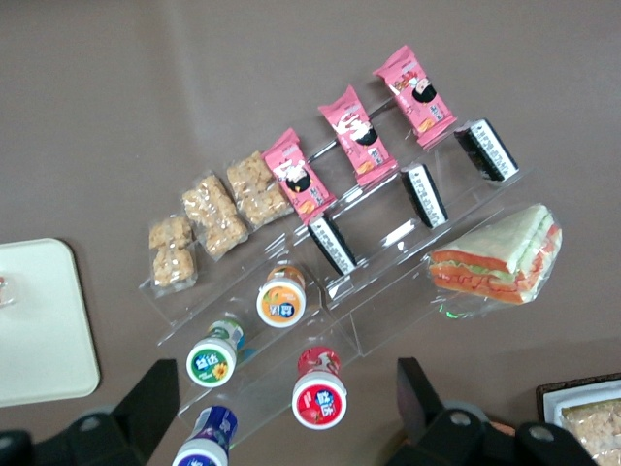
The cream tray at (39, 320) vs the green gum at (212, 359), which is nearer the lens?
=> the green gum
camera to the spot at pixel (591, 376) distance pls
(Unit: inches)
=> 23.8 in
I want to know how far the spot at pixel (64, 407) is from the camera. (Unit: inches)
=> 24.6 in
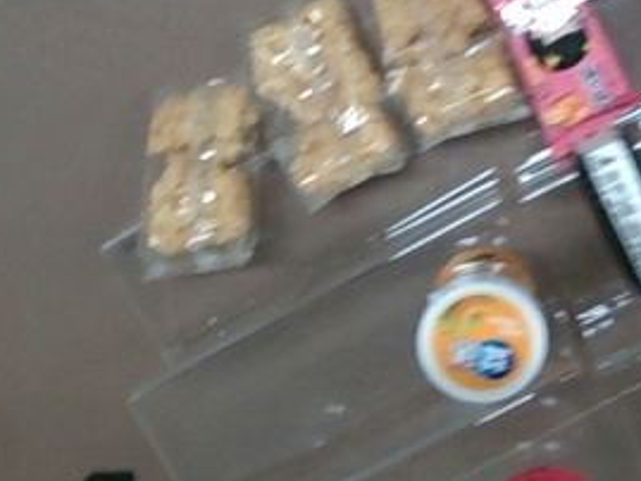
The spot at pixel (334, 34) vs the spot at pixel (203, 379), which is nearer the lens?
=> the spot at pixel (334, 34)
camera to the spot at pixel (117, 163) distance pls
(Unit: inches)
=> 23.6 in
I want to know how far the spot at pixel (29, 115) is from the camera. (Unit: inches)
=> 23.8 in
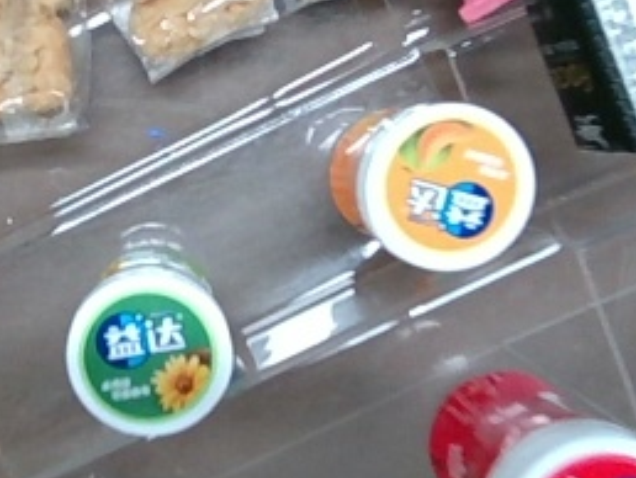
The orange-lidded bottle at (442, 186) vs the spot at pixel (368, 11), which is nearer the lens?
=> the orange-lidded bottle at (442, 186)
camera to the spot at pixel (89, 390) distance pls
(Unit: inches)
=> 12.0 in
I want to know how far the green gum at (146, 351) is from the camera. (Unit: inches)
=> 12.1 in
